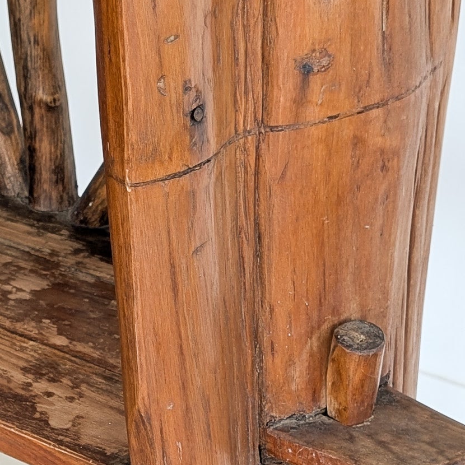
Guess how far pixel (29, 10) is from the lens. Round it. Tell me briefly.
Pixel (29, 10) sits about 1.7m away.
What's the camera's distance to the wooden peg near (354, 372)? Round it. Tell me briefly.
Around 1.4m.
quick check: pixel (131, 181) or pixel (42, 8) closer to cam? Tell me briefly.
Pixel (131, 181) is nearer the lens.
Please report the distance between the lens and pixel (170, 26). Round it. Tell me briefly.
Roughly 1.2m.
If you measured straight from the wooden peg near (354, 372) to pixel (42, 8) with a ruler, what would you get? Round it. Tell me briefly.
Close to 0.5m.
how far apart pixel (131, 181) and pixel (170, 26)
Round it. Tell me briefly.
I'd say 0.1m.
